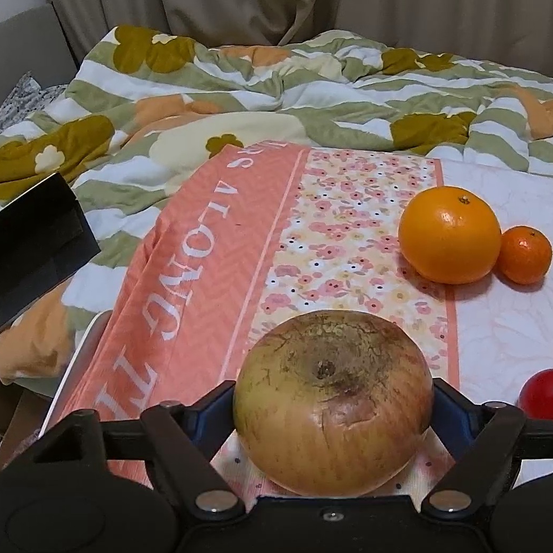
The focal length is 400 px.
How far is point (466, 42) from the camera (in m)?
1.129
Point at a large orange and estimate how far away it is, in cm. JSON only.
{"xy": [450, 235], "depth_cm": 19.8}
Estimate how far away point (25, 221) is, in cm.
49.3
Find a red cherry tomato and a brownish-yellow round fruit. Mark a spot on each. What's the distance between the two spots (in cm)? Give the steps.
Red cherry tomato: pixel (550, 392), depth ≈ 15.1 cm
Brownish-yellow round fruit: pixel (332, 392), depth ≈ 11.4 cm
Gap in the image plane ≈ 9.6 cm
Depth gap = 15.1 - 11.4 = 3.7 cm
Total distance = √(gap in the image plane² + depth gap²) = √(9.6² + 3.7²) = 10.3 cm
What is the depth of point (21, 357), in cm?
45.6
